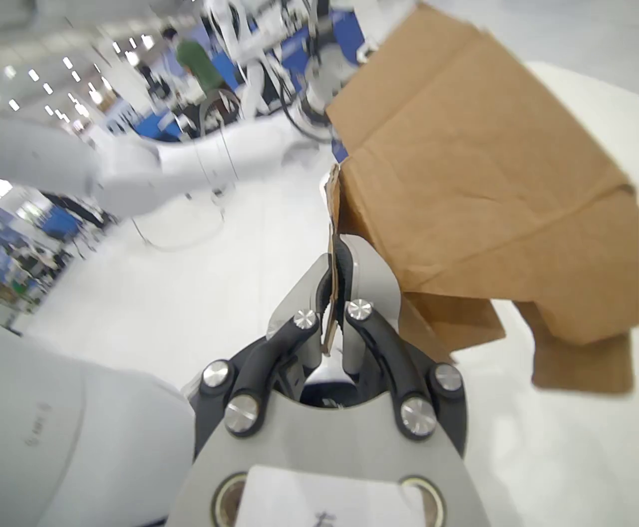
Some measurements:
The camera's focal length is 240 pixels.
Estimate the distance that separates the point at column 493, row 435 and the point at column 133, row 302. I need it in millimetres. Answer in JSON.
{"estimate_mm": 2617}
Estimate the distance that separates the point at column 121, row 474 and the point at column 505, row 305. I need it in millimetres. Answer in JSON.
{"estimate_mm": 489}
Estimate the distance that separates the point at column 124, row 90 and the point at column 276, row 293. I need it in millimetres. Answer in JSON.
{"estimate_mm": 5098}
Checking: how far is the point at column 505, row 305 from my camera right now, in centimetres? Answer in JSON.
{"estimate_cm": 29.3}
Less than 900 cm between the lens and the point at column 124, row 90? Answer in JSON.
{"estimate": true}
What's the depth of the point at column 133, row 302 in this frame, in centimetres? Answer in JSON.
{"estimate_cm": 201.5}
